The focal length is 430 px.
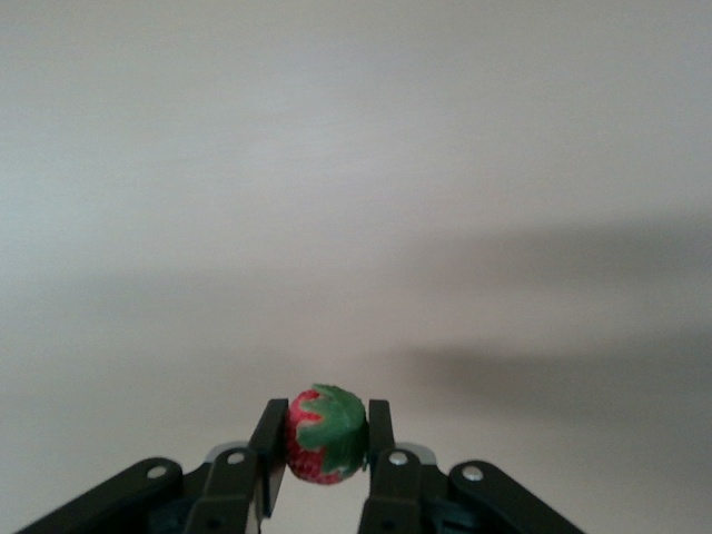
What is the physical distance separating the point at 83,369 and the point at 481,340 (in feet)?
0.890

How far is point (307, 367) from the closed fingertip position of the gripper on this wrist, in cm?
9.6

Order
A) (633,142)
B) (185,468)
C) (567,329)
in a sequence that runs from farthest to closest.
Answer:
(185,468) > (567,329) > (633,142)

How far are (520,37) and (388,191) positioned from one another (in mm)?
93

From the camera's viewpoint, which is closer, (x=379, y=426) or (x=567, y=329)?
(x=379, y=426)

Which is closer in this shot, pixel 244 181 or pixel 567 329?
pixel 567 329

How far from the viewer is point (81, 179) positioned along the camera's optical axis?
27.0 centimetres

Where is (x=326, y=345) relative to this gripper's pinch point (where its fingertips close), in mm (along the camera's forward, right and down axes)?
(88, -8, -15)

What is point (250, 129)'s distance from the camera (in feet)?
0.775

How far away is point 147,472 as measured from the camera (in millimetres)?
108

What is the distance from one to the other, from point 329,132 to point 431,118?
0.053 m

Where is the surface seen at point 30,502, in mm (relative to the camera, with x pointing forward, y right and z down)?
(343, -263, 187)

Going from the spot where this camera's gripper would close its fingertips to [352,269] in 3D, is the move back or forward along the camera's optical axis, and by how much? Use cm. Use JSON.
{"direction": "forward", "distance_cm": 7.5}

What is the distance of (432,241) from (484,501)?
0.471 ft

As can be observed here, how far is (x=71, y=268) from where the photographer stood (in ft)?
0.939

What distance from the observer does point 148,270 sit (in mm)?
271

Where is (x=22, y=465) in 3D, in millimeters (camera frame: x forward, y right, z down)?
(336, -265, 155)

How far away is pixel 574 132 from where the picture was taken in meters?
0.199

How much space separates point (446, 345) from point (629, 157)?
0.413 ft

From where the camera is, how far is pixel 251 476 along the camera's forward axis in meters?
0.110

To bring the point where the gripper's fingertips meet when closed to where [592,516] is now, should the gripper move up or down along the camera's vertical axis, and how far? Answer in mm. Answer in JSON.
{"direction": "down", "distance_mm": 76}

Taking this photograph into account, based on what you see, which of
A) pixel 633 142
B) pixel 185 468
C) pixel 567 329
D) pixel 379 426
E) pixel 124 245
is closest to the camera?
pixel 379 426

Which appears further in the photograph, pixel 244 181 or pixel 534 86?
pixel 244 181

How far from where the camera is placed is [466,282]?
225 mm

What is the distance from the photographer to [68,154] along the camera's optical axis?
0.269 m

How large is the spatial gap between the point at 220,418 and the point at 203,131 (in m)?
0.180

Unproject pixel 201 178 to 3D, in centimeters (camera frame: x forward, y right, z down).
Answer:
(24.9, -9.1, -5.2)
